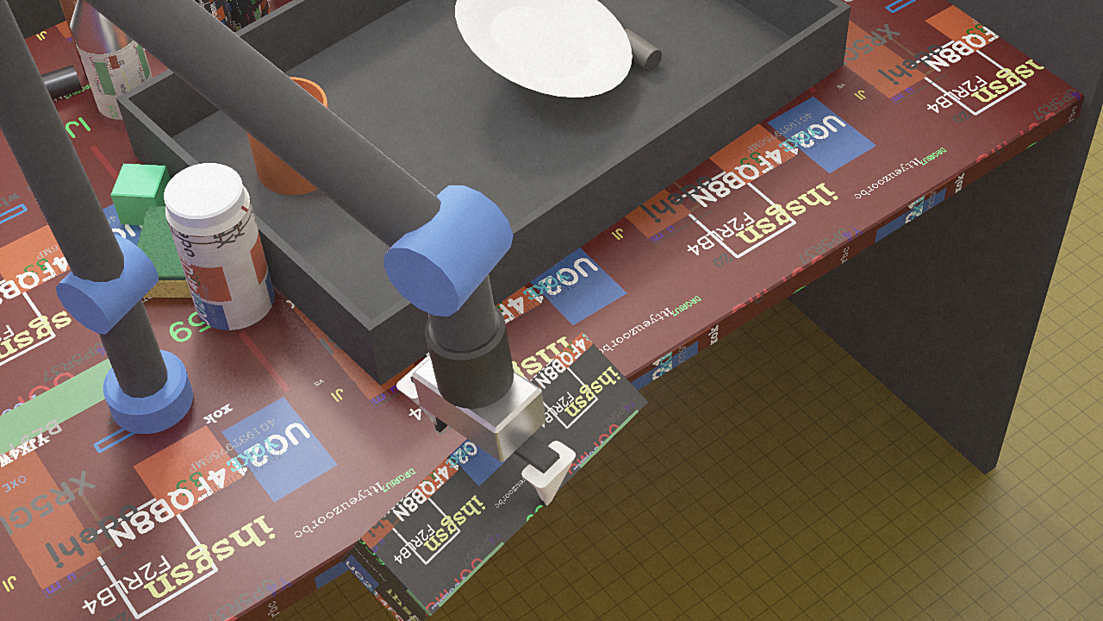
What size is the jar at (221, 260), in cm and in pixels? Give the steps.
Physical span ~ 15.5 cm
Opposite edges: (196, 164), (239, 328)
Span in pixels = sqrt((239 - 196)**2 + (328 - 164)**2) = 170 px
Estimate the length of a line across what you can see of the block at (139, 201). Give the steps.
Physical span ~ 5.6 cm
Opposite edges: (138, 224), (141, 164)
Span in pixels = sqrt((141 - 138)**2 + (224 - 164)**2) = 60 px
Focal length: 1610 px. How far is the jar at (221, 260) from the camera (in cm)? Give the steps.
Depth = focal length * physical span / span in pixels = 1610 * 15.5 / 170 = 146.8 cm
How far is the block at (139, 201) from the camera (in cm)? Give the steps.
Depth = focal length * physical span / span in pixels = 1610 * 5.6 / 60 = 150.3 cm
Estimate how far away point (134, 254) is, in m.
1.27
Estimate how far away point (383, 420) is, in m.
1.38
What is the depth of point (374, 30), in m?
1.71
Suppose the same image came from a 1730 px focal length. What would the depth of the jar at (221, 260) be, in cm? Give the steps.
Depth = focal length * physical span / span in pixels = 1730 * 15.5 / 170 = 157.7 cm
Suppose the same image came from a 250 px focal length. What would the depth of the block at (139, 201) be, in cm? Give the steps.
Depth = focal length * physical span / span in pixels = 250 * 5.6 / 60 = 23.3 cm
